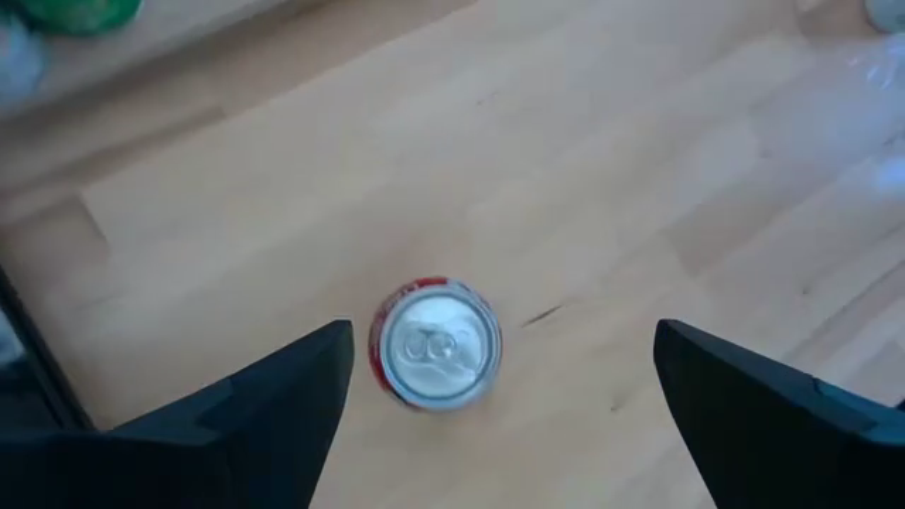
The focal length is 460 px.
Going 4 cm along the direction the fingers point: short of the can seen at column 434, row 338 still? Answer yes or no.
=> Yes
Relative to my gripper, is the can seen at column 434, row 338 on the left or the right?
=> It's left for the can seen at column 434, row 338.
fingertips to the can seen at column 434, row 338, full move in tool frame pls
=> You'd move 2.0 cm left, 4.8 cm down and 8.3 cm forward.
